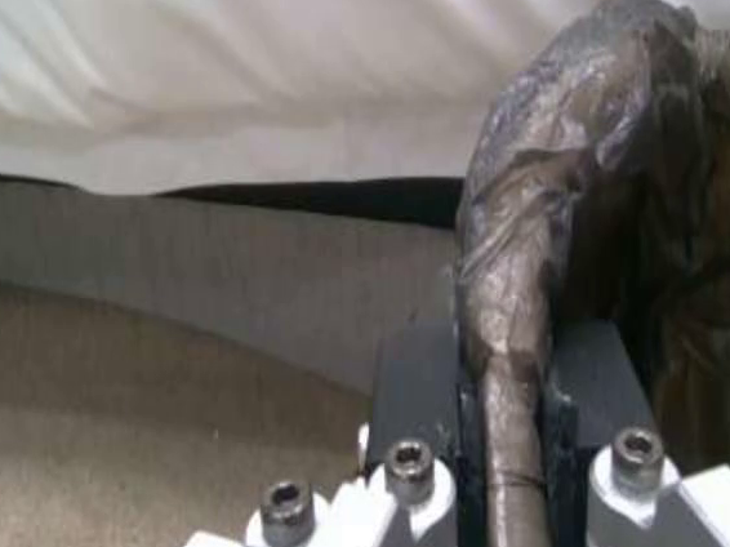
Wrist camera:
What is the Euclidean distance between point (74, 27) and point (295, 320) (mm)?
About 302 mm, straight-line.

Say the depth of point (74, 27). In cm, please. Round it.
Looks like 35 cm.

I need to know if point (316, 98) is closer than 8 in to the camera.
No

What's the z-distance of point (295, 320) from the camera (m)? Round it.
Around 0.61 m.

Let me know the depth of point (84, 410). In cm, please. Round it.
I'd say 62 cm.

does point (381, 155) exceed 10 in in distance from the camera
Yes

